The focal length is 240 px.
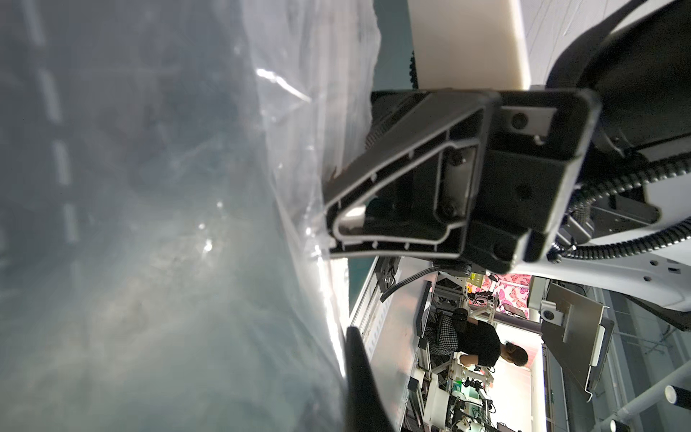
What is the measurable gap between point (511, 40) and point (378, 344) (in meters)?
0.430

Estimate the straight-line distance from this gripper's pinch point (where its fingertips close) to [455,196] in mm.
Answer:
76

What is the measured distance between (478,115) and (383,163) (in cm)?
3.8

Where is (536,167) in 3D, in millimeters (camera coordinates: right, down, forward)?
(75, -16, 93)

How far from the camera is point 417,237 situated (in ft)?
0.331

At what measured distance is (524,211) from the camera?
101mm

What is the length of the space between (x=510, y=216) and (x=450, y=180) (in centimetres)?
2.9

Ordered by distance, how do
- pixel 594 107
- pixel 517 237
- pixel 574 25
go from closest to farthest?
1. pixel 594 107
2. pixel 517 237
3. pixel 574 25

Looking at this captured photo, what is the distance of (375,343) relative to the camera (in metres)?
0.403

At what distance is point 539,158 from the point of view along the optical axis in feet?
0.302

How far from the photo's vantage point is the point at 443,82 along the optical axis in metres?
0.109

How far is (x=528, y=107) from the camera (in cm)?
8.9

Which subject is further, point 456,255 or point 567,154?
point 456,255

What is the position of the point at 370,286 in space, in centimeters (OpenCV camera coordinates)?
(4.1, 10.4, 35.8)

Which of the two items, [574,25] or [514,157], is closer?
[514,157]

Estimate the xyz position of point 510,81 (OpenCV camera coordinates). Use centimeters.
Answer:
(6.6, -4.8, 9.5)

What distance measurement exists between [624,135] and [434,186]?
0.327ft

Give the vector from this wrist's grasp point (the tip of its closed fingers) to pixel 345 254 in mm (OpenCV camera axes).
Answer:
(1, -34, 3)

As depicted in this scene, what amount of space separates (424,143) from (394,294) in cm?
42.0

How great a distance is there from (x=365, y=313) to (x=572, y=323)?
67.0 cm

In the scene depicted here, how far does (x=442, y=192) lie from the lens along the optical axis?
0.108 m

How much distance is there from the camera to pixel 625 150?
11.8 cm

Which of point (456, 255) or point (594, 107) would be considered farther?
point (456, 255)

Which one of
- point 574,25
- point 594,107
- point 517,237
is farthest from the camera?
point 574,25

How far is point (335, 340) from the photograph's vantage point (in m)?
0.085
